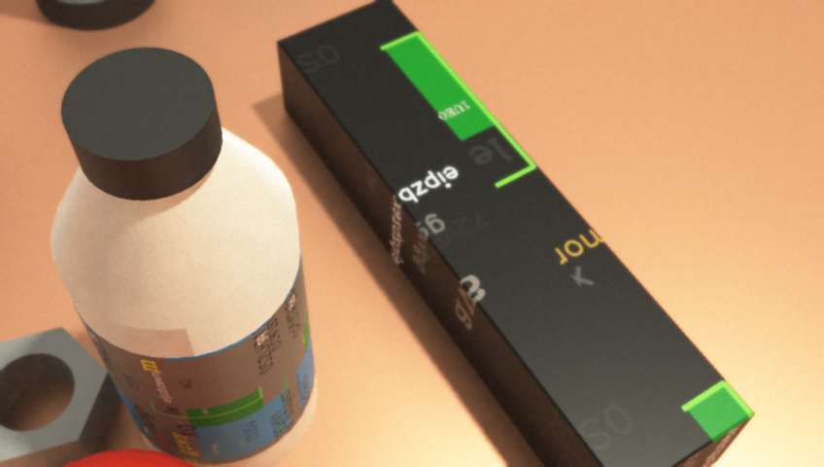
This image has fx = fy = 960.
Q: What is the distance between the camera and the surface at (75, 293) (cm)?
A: 21.4
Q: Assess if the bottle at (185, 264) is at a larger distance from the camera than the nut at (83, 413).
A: nope
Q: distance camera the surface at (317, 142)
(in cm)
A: 35.4
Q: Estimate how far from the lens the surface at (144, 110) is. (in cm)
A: 19.0
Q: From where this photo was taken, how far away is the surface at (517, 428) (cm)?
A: 30.2
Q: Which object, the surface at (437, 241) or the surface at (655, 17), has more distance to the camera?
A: surface at (655, 17)
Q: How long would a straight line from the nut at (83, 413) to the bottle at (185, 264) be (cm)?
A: 10.0
